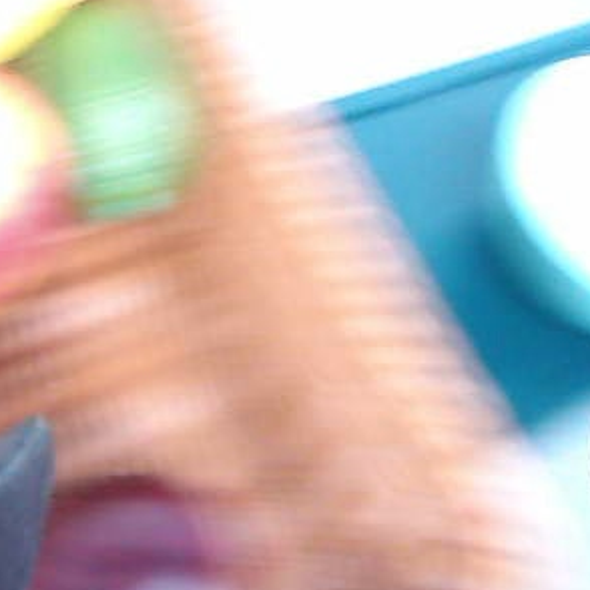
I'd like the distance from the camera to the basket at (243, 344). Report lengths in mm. 307 millimetres
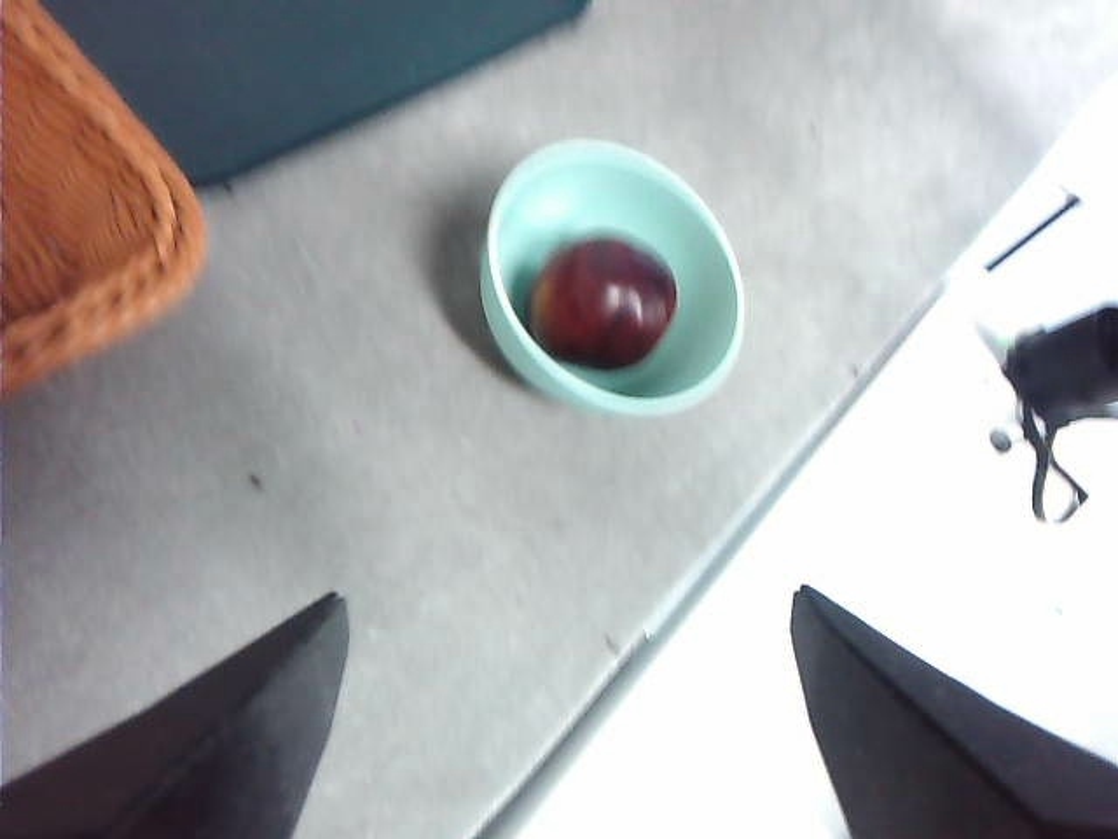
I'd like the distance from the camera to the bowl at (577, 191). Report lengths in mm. 362 millimetres
